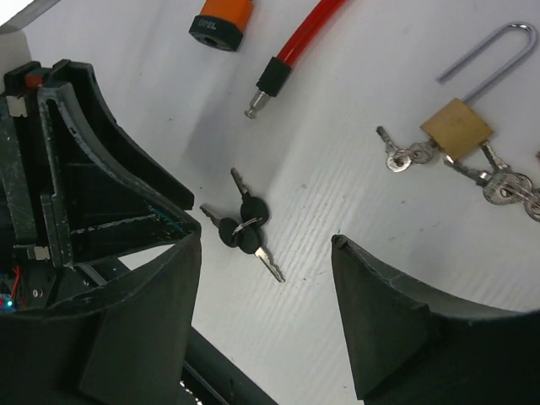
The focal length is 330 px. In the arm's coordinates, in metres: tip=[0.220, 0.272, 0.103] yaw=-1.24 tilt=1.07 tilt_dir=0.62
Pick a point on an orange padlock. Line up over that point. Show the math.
Orange padlock: at (220, 24)
Where the gripper would land: (327, 240)
Error right in the image: about -0.075 m
Error up in the image: about 0.170 m
Image right, in the arm's axes = (cos(yaw), sin(yaw)) = (cos(-1.24), sin(-1.24)) = (0.325, -0.946)
Image up, in the arm's axes = (-sin(yaw), cos(yaw)) = (0.946, 0.325)
Move = error right * image right + error up * image up = -0.075 * (0.325, -0.946) + 0.170 * (0.946, 0.325) = (0.136, 0.126) m
Target = tip + move = (0.220, 0.272) + (0.136, 0.126) = (0.356, 0.398) m
Distance to move = sqrt(0.136^2 + 0.126^2) = 0.185 m
Already lined up (within 0.02 m)? 0.185 >= 0.02, so no
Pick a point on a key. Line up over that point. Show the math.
Key: at (254, 207)
Where the gripper would land: (327, 240)
Error right in the image: about -0.056 m
Error up in the image: about 0.025 m
Image right, in the arm's axes = (cos(yaw), sin(yaw)) = (cos(-1.24), sin(-1.24)) = (0.325, -0.946)
Image up, in the arm's axes = (-sin(yaw), cos(yaw)) = (0.946, 0.325)
Move = error right * image right + error up * image up = -0.056 * (0.325, -0.946) + 0.025 * (0.946, 0.325) = (0.005, 0.061) m
Target = tip + move = (0.220, 0.272) + (0.005, 0.061) = (0.225, 0.333) m
Distance to move = sqrt(0.005^2 + 0.061^2) = 0.061 m
Already lined up (within 0.02 m)? 0.061 >= 0.02, so no
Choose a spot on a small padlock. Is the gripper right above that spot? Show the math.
Small padlock: at (456, 128)
Where the gripper would land: (327, 240)
Error right in the image: about 0.083 m
Error up in the image: about 0.066 m
Image right, in the arm's axes = (cos(yaw), sin(yaw)) = (cos(-1.24), sin(-1.24)) = (0.325, -0.946)
Image up, in the arm's axes = (-sin(yaw), cos(yaw)) = (0.946, 0.325)
Move = error right * image right + error up * image up = 0.083 * (0.325, -0.946) + 0.066 * (0.946, 0.325) = (0.089, -0.057) m
Target = tip + move = (0.220, 0.272) + (0.089, -0.057) = (0.309, 0.215) m
Distance to move = sqrt(0.089^2 + (-0.057)^2) = 0.106 m
Lined up (within 0.02 m)? 0.106 >= 0.02, so no
